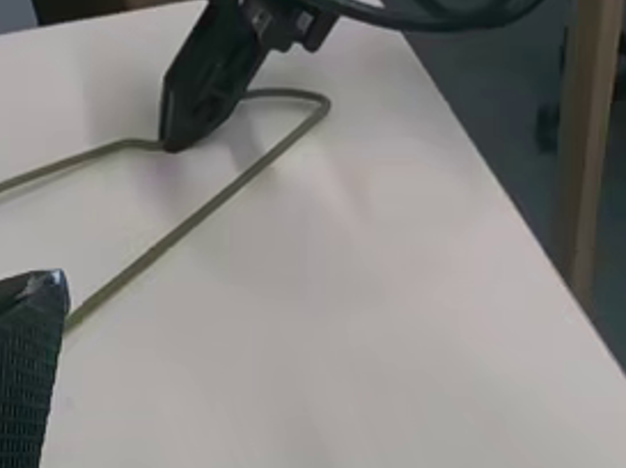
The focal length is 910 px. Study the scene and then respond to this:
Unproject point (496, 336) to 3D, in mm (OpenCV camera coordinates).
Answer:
(55, 31, 278)

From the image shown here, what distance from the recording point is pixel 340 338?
283 millimetres

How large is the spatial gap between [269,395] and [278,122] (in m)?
0.15

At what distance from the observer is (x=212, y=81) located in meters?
0.37

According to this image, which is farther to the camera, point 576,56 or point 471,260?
point 576,56

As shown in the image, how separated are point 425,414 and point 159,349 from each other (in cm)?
8.7

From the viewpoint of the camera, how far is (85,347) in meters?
0.29

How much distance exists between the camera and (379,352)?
277 mm

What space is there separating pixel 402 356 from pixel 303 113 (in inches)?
5.90

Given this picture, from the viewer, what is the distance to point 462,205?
0.33 meters

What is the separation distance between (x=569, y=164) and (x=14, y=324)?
73.7cm

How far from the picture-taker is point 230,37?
36.7 cm

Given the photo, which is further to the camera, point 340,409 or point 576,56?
point 576,56

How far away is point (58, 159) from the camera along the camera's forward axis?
0.38m

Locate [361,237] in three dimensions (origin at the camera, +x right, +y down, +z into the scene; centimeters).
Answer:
(1.6, 0.1, 32.2)

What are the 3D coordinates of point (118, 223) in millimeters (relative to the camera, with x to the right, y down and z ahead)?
(-74, -4, 343)

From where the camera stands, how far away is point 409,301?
29.4cm

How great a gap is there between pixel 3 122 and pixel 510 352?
0.26 metres

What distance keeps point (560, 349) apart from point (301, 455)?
8.4cm

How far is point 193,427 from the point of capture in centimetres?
26.1
